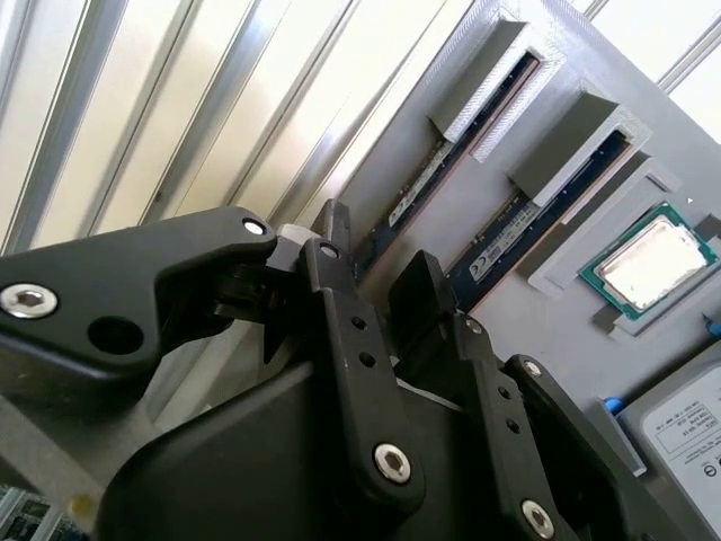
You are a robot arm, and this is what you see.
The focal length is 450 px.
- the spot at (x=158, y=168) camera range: 6 inches
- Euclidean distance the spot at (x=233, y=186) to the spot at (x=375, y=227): 2 inches
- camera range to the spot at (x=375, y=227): 7 inches
